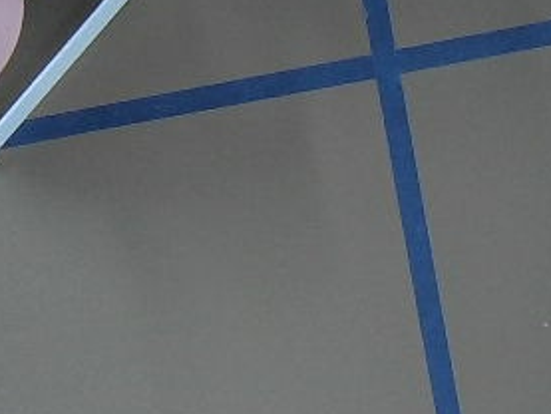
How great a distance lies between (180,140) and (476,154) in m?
0.121

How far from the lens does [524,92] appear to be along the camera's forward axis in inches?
14.69

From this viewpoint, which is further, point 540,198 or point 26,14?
point 26,14

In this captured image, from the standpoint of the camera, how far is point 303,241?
1.249 feet

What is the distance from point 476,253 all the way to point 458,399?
0.196 ft

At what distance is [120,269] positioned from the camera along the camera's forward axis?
1.280ft

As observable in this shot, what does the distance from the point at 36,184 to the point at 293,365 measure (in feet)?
0.426

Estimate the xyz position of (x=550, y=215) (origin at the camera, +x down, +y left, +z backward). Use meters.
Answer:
(0.003, -0.111, -0.368)

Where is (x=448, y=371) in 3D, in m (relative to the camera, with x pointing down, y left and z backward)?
(0.067, -0.070, -0.369)

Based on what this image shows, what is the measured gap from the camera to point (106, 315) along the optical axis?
39.0 centimetres

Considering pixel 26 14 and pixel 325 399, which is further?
pixel 26 14

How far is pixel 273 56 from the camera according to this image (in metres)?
0.388

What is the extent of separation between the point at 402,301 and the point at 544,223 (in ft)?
0.215

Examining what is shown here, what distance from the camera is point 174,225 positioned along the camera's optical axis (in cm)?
38.9

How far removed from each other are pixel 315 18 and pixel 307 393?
15.3 centimetres

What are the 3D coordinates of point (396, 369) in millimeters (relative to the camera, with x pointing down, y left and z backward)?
(66, -49, -372)

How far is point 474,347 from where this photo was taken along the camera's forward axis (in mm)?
368

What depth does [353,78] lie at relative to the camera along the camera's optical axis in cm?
38.3

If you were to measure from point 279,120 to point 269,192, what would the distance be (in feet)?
0.097

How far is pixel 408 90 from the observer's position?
38.0 cm
